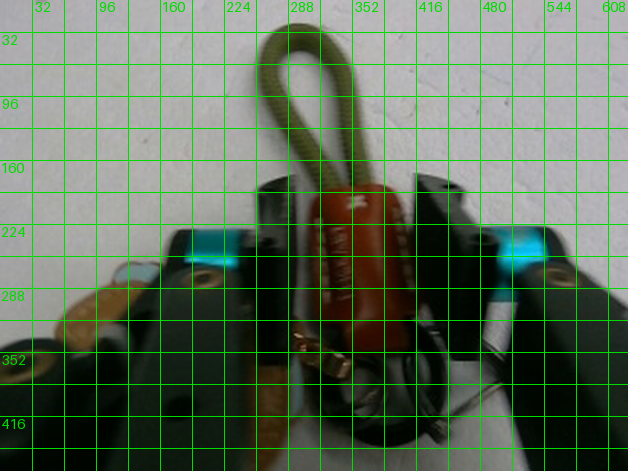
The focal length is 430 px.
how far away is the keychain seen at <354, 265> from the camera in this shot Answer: 9.4 cm
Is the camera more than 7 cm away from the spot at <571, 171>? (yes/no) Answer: Yes
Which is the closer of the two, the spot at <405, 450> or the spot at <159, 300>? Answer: The spot at <159, 300>
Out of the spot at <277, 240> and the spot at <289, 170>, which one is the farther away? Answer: The spot at <289, 170>
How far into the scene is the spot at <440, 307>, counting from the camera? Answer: 8.7 cm
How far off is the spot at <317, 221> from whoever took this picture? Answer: 10.0 cm
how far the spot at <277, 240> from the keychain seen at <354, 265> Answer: 2.4 cm
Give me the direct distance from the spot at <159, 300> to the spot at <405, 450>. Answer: 6.2 cm
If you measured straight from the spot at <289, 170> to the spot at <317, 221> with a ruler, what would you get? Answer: 2.5 cm
